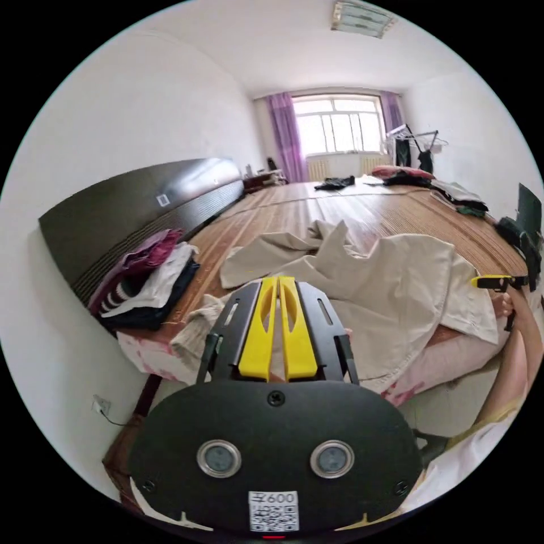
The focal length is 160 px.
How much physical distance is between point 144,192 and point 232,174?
5.435 ft

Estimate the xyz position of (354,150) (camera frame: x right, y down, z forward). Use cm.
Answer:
(239.2, -382.5, 355.5)

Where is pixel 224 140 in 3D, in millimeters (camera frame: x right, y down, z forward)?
(-868, -2348, 2064)

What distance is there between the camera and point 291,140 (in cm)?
373.2

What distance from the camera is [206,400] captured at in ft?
0.14

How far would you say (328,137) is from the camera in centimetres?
355.2

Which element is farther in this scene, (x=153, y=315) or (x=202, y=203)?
(x=202, y=203)

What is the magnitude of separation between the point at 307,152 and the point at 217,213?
13.638 feet

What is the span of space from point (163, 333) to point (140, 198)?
1.08 metres

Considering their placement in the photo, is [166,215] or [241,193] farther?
[241,193]

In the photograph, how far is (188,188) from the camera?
1353 millimetres

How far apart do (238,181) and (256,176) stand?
437 millimetres

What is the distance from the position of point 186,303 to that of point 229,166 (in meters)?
2.48

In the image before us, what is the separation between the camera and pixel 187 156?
4.541 feet

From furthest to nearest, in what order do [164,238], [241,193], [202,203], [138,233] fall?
[241,193] → [202,203] → [138,233] → [164,238]

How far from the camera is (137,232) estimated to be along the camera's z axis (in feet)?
2.87

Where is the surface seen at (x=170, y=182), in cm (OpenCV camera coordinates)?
(-96.1, -87.2, 113.7)

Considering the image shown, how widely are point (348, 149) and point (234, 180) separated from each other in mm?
3908

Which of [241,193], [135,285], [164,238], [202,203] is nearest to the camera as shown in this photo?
[135,285]

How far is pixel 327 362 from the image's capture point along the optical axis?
0.208 feet

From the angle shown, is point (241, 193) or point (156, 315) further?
point (241, 193)

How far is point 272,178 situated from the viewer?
258.3cm

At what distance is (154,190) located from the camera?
0.99 meters
